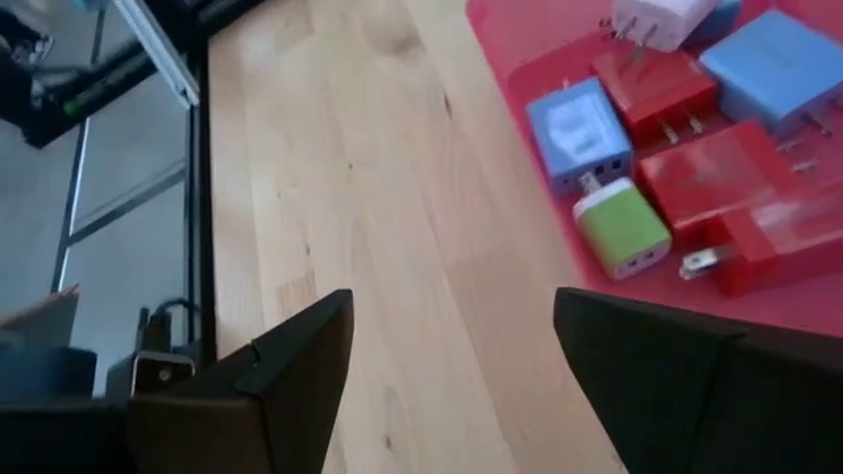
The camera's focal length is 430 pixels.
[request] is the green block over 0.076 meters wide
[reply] No
